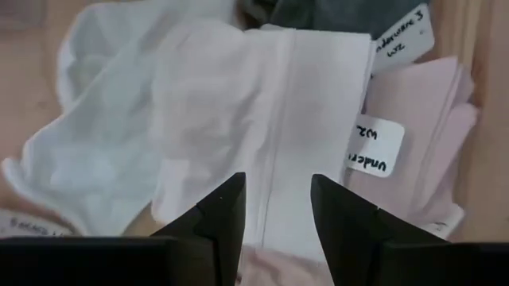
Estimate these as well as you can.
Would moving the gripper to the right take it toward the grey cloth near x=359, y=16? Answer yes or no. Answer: Yes
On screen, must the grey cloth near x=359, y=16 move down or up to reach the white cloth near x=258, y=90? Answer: Down
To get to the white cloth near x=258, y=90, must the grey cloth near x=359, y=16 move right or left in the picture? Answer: Left
